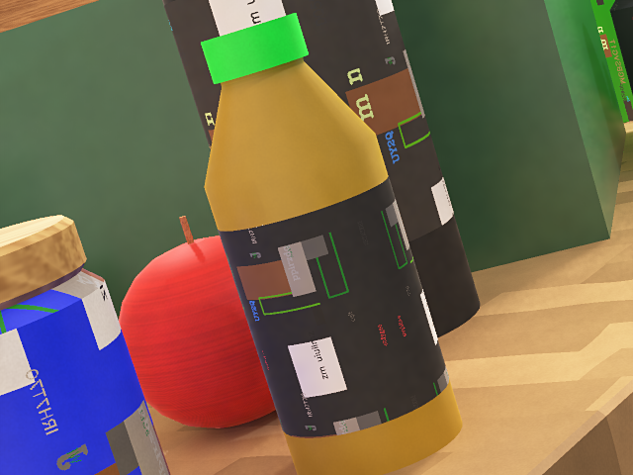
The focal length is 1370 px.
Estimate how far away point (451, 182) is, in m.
0.627
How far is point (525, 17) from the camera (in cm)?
60.2
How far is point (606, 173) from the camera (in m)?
0.683
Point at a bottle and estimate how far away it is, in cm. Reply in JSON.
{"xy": [321, 263], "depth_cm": 39.6}
